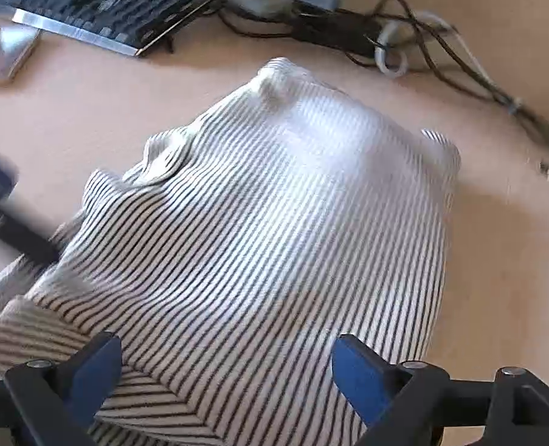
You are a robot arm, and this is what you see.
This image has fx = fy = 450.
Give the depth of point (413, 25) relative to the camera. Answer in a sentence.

It's roughly 46.0 centimeters from the lens.

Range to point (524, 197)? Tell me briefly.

About 36.1 centimeters from the camera.

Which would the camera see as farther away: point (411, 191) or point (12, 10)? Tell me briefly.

Point (12, 10).

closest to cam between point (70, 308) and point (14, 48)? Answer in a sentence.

The nearer one is point (70, 308).

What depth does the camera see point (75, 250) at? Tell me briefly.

About 20.2 centimeters from the camera.

